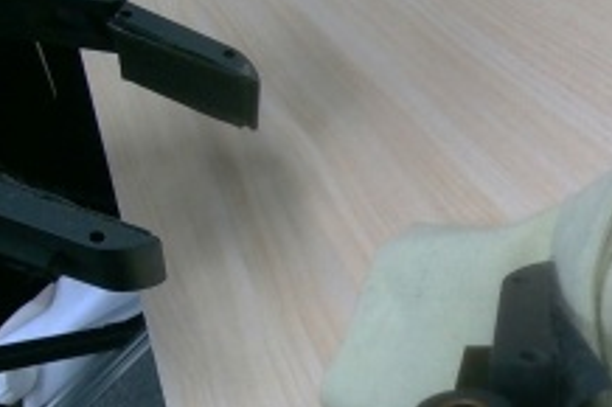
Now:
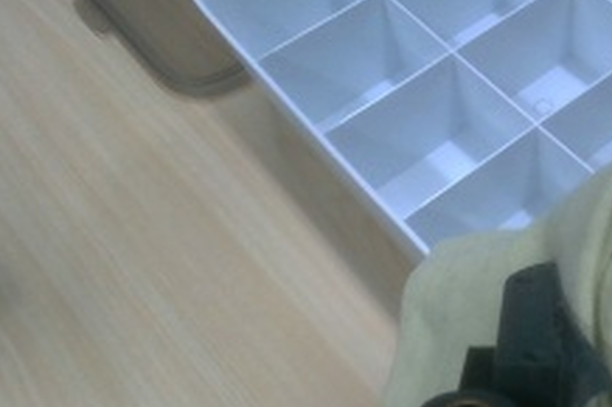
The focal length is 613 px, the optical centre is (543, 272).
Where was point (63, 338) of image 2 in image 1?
[357, 109]
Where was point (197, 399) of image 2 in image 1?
[548, 151]
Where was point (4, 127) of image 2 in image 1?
out of view
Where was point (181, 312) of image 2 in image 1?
[511, 45]
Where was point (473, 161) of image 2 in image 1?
out of view
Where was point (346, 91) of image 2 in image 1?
out of view
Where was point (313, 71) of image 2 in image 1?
out of view
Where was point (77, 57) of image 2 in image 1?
out of view
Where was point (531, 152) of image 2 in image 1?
out of view
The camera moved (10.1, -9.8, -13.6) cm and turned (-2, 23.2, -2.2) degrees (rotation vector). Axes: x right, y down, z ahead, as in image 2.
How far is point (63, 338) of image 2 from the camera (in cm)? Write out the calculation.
Match in image 1: (357, 109)
Lens distortion: small
Without the rotation = (357, 109) rotated by (2, -23.2, 2.2) degrees = (32, 27)
Disparity in y = 27 − 338 = -311 px
Pixels from centre = 27 − 272 = -245 px
Depth = (focal length × move down − pixels from centre × move ahead) ÷ disparity = (613 × (-9.8) − (-245) × (-13.6)) ÷ (-311) = (-6007.4 − 3332) ÷ (-311) = -9339.4 ÷ (-311) = 30.0 cm
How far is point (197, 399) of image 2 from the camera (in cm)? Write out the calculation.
Match in image 1: (548, 151)
Lens distortion: small
Without the rotation = (548, 151) rotated by (2, -23.2, 2.2) degrees = (291, 112)
Disparity in y = 112 − 399 = -287 px
Pixels from centre = 112 − 272 = -160 px
Depth = (focal length × move down − pixels from centre × move ahead) ÷ disparity = (613 × (-9.8) − (-160) × (-13.6)) ÷ (-287) = (-6007.4 − 2176) ÷ (-287) = -8183.4 ÷ (-287) = 28.5 cm
